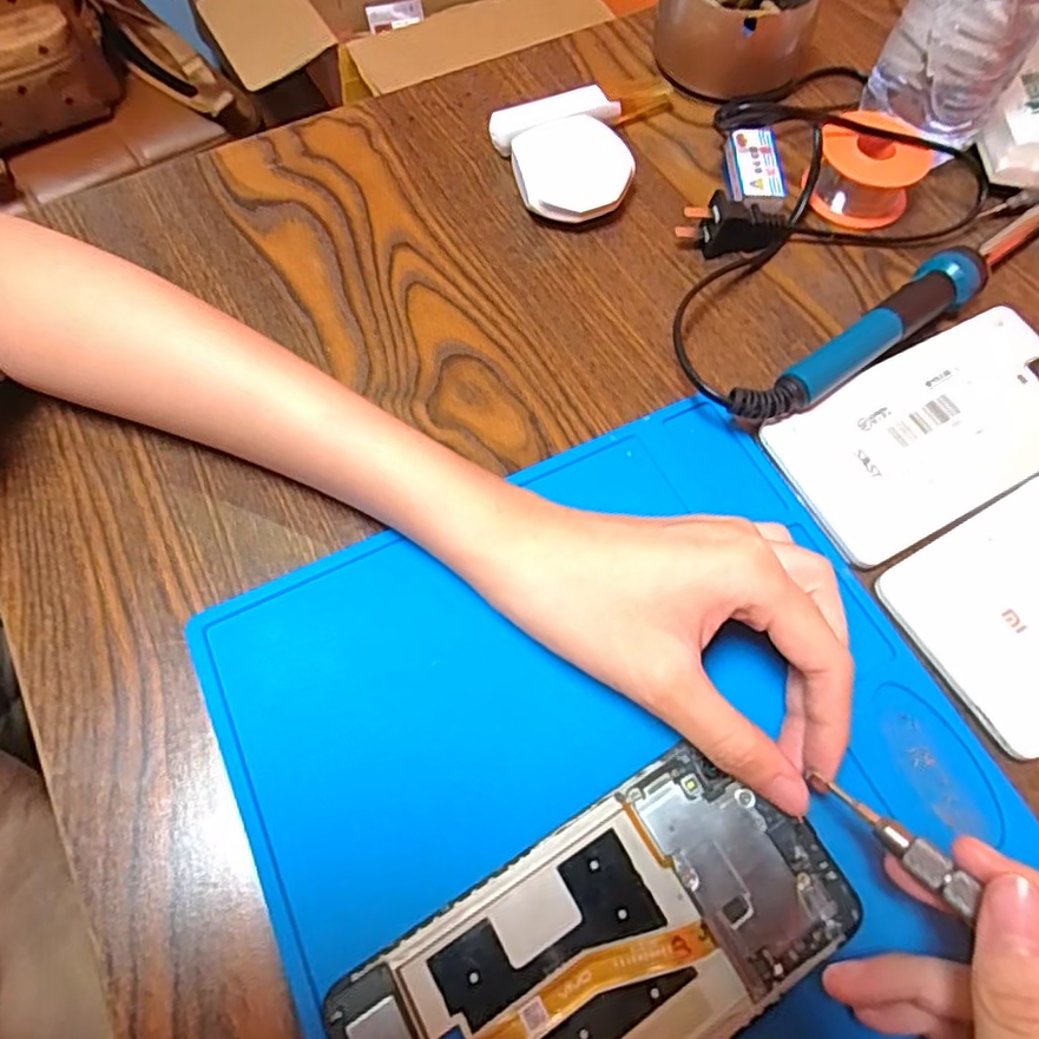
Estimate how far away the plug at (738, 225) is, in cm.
35.0
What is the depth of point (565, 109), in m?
0.379
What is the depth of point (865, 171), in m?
0.353
